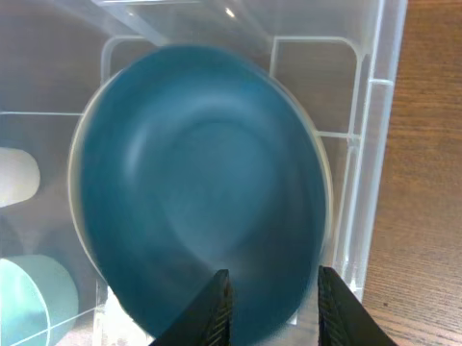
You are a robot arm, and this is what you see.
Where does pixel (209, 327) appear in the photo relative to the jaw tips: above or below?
Below.

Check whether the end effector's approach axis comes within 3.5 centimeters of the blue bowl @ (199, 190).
Nope.

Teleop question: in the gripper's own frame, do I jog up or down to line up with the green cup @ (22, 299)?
Down.

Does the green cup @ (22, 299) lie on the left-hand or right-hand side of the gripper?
Left.

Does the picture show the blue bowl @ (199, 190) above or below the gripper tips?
Above.

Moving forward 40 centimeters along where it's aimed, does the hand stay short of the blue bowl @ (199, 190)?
Nope.

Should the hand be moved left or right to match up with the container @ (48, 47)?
Left.

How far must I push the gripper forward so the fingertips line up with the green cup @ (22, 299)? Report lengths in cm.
19.6 centimeters.

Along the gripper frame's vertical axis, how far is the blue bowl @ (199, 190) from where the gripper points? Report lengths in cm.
Down 5.2 centimeters.

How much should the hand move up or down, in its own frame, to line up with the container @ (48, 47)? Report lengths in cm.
Up 5.5 centimeters.

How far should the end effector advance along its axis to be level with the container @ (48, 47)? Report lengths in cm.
27.9 centimeters.

